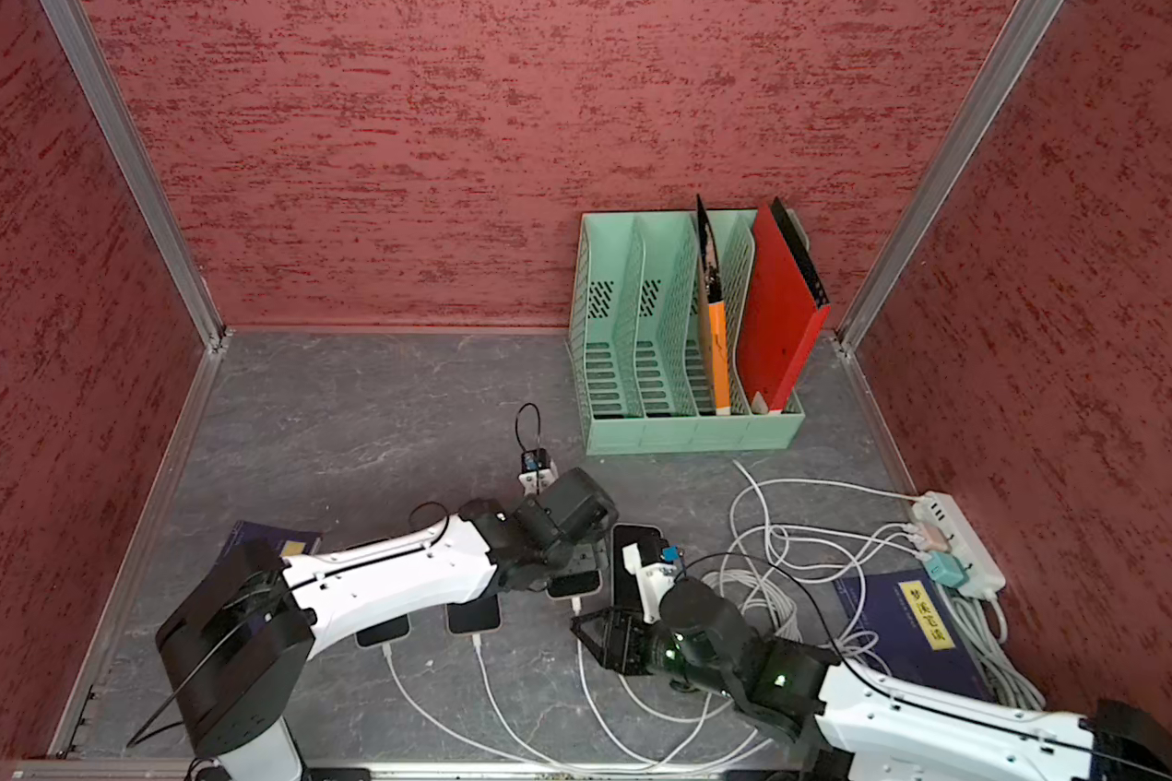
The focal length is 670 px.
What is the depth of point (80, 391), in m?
0.893
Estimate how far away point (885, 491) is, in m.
1.020
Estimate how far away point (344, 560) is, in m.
0.506
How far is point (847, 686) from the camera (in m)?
0.573
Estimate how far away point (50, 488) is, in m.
0.831
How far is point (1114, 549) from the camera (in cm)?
74.2
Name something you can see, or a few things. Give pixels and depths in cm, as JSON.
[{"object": "green plastic file organizer", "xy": [641, 376], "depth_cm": 115.6}, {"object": "white power strip", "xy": [982, 576], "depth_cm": 90.1}, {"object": "red folder", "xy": [788, 325], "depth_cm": 86.6}, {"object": "white charging cable", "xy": [412, 702], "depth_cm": 82.7}, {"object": "orange black book", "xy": [715, 322], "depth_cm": 86.4}]
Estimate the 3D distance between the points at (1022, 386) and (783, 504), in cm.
34.0
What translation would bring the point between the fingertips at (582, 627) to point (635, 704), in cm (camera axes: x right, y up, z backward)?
6.7, -9.9, -1.4
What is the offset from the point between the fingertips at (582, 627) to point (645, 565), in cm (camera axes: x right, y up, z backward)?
6.5, 8.8, 5.2
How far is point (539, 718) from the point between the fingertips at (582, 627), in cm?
12.7
